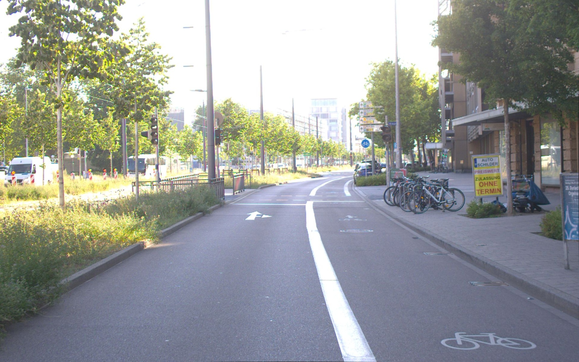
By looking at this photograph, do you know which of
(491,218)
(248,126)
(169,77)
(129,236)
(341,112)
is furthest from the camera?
(341,112)

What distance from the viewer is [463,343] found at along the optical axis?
9.04 m

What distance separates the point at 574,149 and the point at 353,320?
2883 centimetres

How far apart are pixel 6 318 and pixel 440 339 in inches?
148

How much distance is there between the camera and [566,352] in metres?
8.63

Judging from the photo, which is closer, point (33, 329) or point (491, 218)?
point (33, 329)

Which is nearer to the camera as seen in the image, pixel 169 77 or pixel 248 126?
pixel 169 77

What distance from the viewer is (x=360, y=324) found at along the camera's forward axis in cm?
1015

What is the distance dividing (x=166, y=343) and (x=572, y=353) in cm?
345

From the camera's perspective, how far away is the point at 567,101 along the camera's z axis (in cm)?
2603

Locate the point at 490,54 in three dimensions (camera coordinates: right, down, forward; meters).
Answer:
(5.18, -3.12, 26.40)

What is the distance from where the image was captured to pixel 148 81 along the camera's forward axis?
1144 inches

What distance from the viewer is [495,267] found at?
49.6 ft

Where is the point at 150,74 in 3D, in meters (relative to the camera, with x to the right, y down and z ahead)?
(-3.87, -2.88, 29.04)

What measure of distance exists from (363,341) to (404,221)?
18.7 meters

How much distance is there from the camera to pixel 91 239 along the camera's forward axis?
52.7 ft

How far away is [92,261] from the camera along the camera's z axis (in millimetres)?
14997

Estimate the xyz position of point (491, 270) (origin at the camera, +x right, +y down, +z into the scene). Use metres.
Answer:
(3.05, 1.39, 15.49)

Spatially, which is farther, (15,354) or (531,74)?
(531,74)

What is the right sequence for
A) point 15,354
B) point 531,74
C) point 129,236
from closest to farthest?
point 15,354 → point 129,236 → point 531,74

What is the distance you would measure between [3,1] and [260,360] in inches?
500

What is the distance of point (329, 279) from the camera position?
14058mm

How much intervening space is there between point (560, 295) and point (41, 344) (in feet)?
19.1
